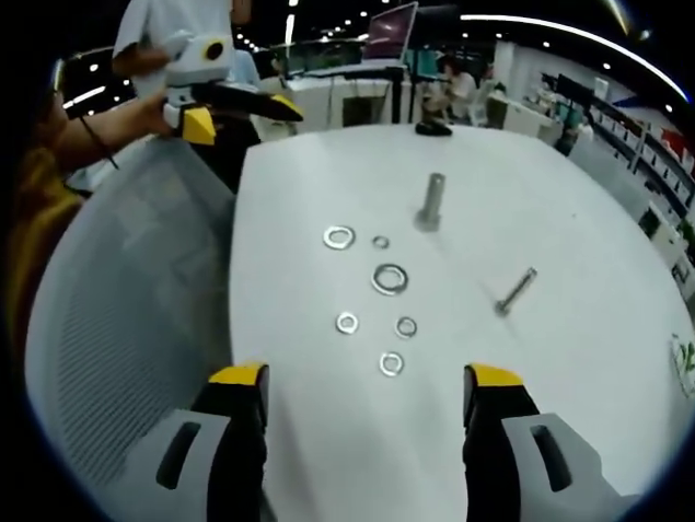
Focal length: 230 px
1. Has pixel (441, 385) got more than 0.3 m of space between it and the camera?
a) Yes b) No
b)
